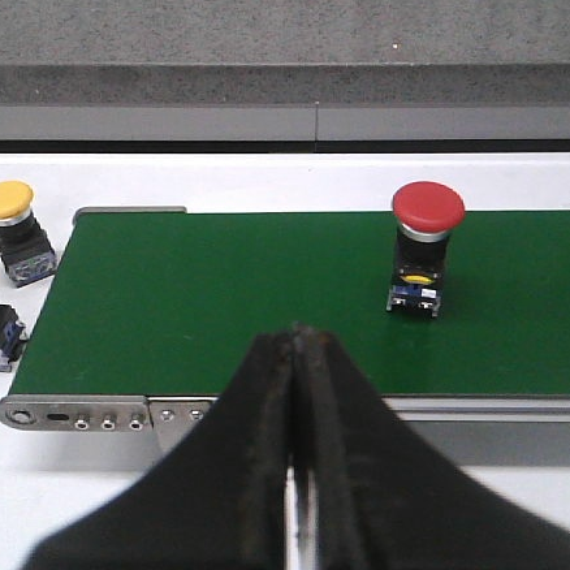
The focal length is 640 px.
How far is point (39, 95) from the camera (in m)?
0.580
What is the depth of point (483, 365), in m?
0.351
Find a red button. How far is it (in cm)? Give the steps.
Position in the image: (427, 206)
Endpoints: (393, 206), (463, 206)
Size in pixels = 463 - 393 = 70 px
Actual size ≈ 3.7 cm
Depth = focal length · actual size / size in pixels = 640 · 3.7 / 70 = 33.8 cm
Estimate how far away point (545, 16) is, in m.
0.611
